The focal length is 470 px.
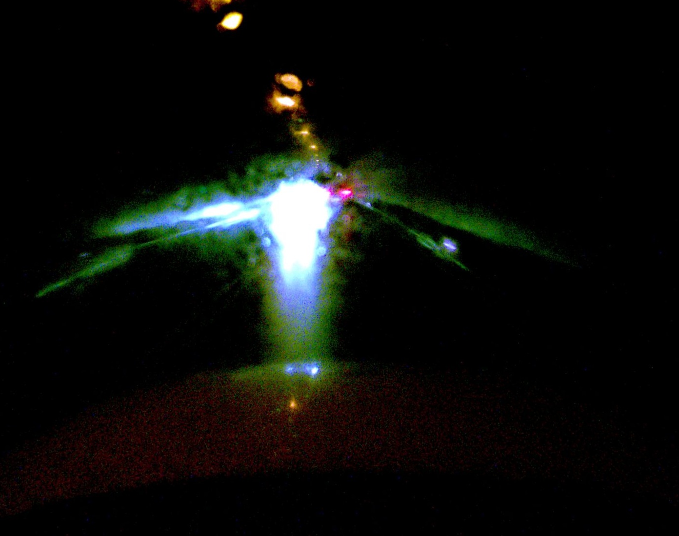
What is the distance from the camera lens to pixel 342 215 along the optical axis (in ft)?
96.8

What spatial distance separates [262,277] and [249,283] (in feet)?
2.70

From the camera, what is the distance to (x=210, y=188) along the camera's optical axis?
2440cm

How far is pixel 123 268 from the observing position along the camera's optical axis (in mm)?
5216

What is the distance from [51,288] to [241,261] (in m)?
5.11

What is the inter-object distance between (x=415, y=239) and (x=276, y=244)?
3637mm

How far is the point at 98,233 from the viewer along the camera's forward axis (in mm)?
4512

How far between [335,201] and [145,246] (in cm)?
2396

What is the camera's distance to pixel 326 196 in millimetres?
29359

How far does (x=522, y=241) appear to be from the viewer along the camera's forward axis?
9.13m

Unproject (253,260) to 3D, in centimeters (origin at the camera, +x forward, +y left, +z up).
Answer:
(967, 174, 14)

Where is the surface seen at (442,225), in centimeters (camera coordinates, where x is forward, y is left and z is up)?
(1467, -320, 128)

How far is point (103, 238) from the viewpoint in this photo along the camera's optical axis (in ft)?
15.0

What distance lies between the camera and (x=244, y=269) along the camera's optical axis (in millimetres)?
8931

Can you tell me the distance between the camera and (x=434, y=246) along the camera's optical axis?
10.2 m

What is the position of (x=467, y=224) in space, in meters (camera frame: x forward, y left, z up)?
(12.92, -3.50, 1.14)

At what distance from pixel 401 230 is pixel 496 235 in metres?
4.63

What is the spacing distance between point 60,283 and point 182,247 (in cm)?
231
